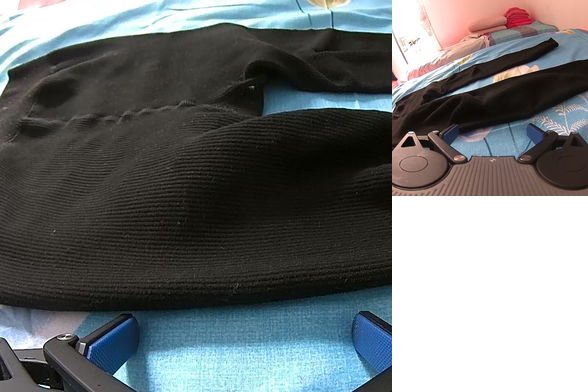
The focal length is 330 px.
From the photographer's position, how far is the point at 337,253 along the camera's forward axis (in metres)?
0.14

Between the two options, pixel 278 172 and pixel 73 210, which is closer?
pixel 278 172

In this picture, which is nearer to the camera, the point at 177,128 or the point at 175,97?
the point at 177,128

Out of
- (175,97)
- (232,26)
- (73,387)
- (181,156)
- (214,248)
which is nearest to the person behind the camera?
(73,387)

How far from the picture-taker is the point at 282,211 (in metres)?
0.16

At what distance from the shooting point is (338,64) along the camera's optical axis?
0.819 ft

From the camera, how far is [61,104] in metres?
0.29

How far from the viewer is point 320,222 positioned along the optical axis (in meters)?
0.15

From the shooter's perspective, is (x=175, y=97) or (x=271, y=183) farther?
(x=175, y=97)

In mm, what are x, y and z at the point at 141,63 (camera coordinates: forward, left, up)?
(308, 57, 132)

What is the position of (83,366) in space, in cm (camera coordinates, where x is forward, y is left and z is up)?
(8.2, 3.4, -4.7)

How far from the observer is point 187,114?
0.22 m

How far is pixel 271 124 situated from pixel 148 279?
0.10 m

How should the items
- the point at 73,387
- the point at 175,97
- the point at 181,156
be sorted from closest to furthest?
the point at 73,387 < the point at 181,156 < the point at 175,97

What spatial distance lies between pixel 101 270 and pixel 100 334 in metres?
0.05

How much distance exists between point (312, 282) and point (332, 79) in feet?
0.62

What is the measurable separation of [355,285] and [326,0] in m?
0.41

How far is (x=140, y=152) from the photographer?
0.21 metres

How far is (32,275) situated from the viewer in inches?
6.34

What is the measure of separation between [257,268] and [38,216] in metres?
0.14

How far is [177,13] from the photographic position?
0.39 meters

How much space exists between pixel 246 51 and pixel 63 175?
0.18 meters

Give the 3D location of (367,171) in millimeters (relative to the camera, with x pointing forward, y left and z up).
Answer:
(164, -93, 16)
